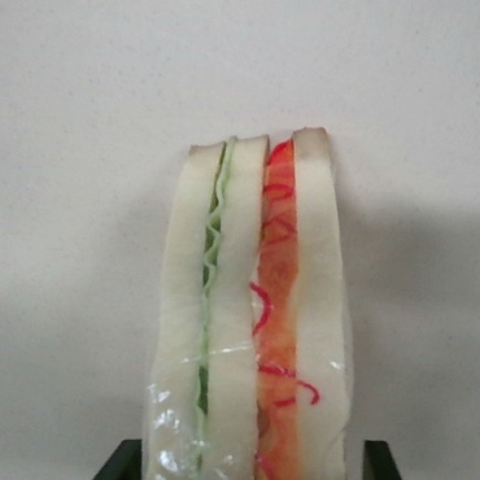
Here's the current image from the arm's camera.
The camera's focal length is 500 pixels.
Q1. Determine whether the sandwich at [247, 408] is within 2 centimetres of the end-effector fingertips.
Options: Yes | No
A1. No

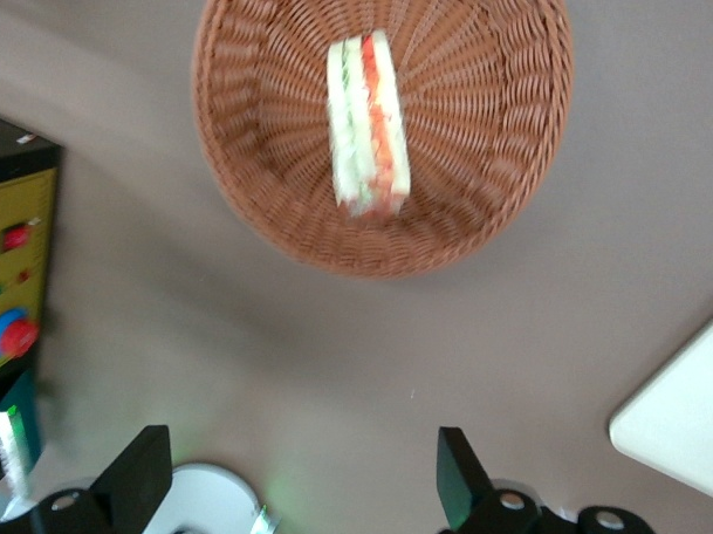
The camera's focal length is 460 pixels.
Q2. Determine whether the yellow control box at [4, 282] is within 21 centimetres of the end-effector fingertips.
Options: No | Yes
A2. No

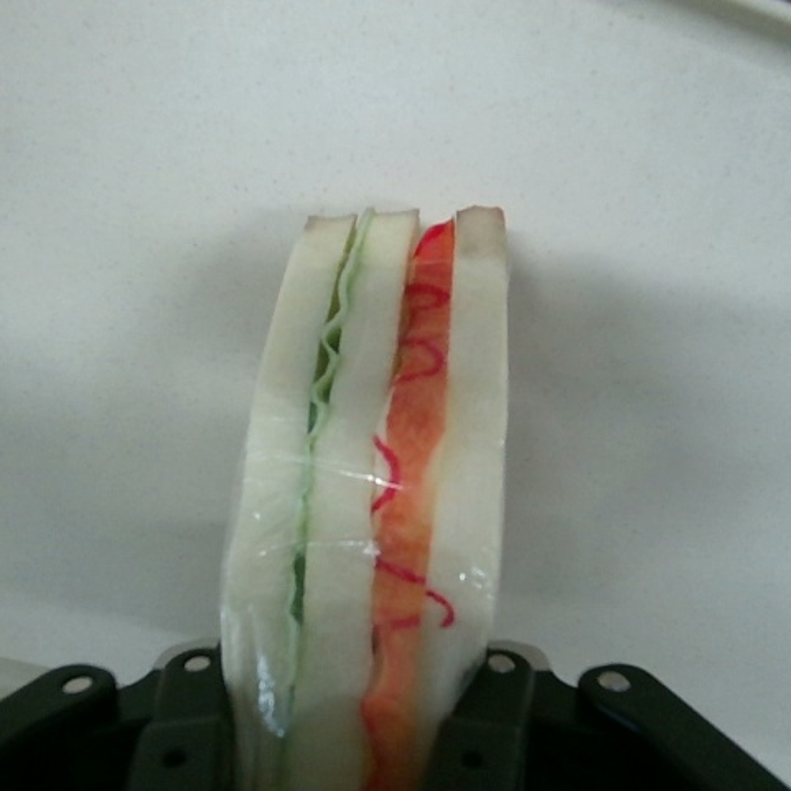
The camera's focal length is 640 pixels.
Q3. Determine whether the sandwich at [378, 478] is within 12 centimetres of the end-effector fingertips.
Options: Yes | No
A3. Yes

